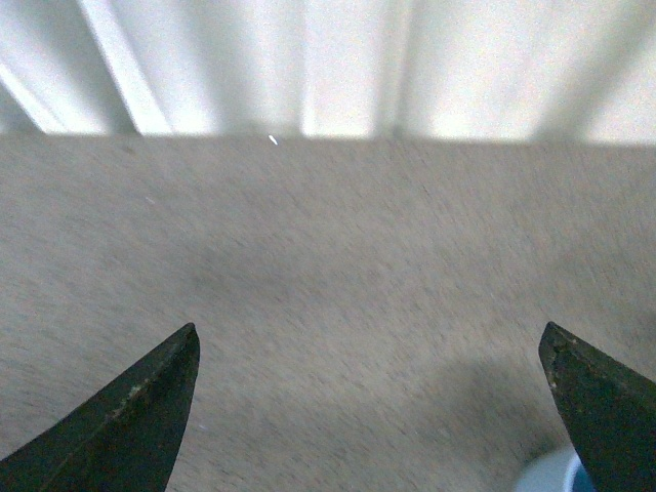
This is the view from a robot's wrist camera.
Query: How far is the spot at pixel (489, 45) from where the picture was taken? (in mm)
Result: Looks like 390 mm.
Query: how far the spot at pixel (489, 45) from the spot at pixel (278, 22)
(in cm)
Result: It comes to 20.5 cm.
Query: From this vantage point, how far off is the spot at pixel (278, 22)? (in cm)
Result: It's about 39.5 cm away.
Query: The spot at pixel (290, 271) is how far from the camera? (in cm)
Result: It's 39.9 cm away.
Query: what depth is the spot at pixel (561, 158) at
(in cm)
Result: 49.1 cm from the camera.
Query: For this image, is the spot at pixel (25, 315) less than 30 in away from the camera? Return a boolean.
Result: true
